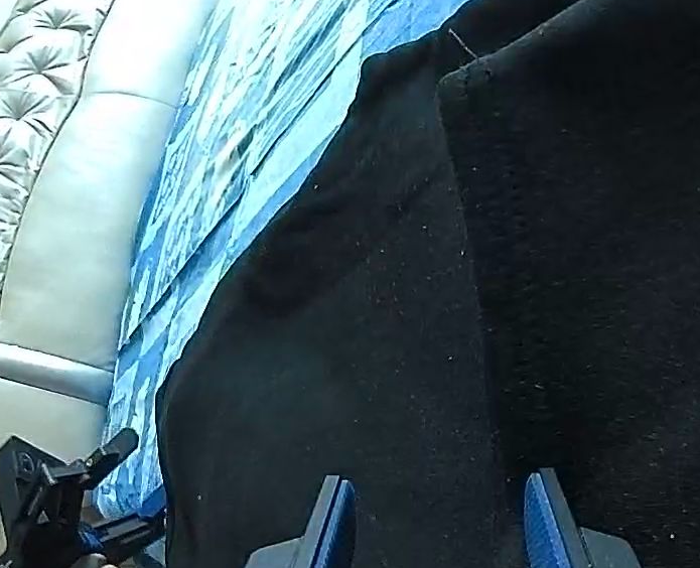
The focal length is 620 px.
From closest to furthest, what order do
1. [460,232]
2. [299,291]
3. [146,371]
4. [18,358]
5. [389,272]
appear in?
[460,232], [389,272], [299,291], [146,371], [18,358]

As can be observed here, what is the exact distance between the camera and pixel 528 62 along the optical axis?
0.132 m

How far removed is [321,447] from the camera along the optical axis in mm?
210

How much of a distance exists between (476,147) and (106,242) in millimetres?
1169

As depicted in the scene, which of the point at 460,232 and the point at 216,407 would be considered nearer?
the point at 460,232

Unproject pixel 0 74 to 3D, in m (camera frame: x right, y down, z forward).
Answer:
(-0.868, -0.520, 1.278)

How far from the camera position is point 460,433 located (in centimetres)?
15.6

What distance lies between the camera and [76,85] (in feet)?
4.254

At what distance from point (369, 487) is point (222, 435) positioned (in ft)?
0.415

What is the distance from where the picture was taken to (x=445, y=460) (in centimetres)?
15.8

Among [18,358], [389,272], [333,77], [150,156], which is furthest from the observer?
[150,156]

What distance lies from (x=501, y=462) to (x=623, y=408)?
0.037 metres

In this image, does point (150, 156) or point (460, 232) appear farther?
point (150, 156)

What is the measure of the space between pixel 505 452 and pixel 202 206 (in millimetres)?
604

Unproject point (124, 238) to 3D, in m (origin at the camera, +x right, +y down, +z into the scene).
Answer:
(-0.460, -0.098, 1.199)

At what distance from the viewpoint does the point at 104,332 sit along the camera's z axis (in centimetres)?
112.6

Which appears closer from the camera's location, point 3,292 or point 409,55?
point 409,55

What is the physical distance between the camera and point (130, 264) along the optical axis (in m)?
1.191

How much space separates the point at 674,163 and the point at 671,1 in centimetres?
3.3

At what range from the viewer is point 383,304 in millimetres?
204

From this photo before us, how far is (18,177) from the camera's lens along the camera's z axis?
119.3cm

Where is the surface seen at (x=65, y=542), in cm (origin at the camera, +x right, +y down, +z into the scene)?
(-21.3, 17.9, 38.7)

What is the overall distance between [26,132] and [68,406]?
0.628 m
